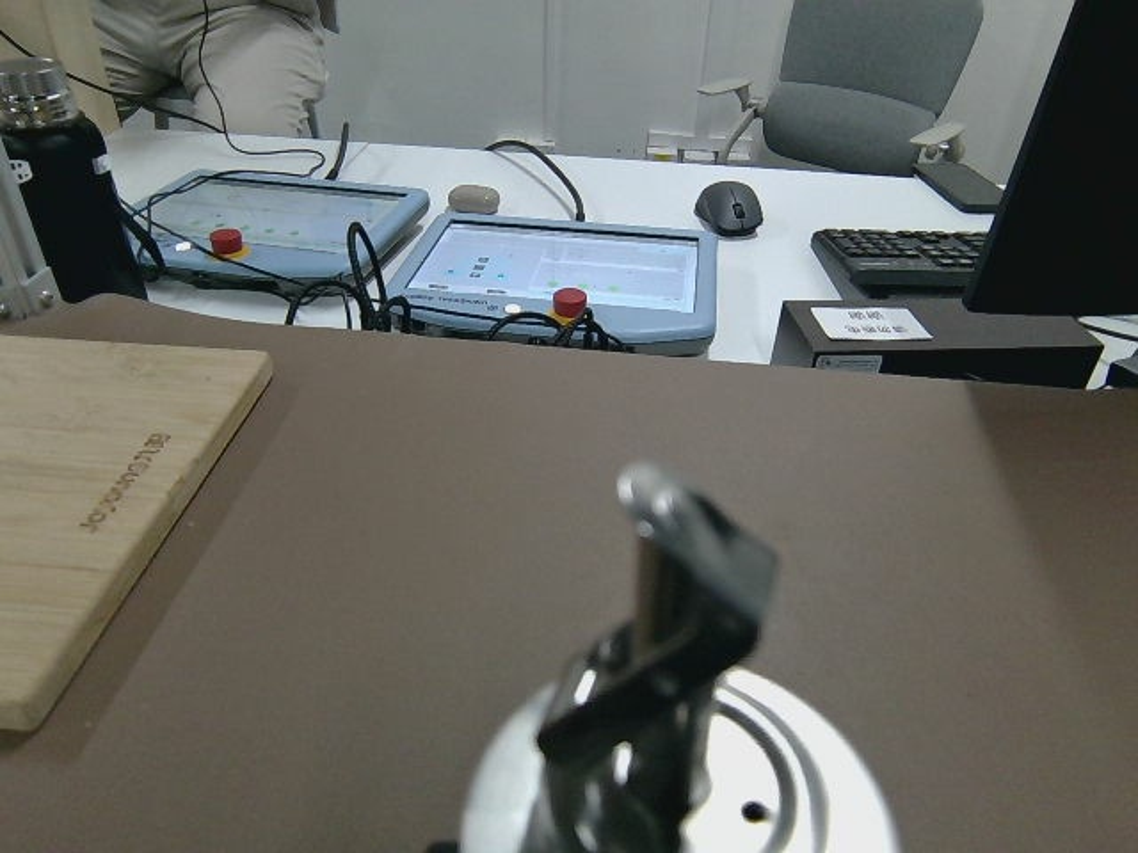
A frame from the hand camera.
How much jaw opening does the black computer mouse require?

7.9 cm

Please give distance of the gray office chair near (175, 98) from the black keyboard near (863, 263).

123.3 cm

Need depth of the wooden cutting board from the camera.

39.8 cm

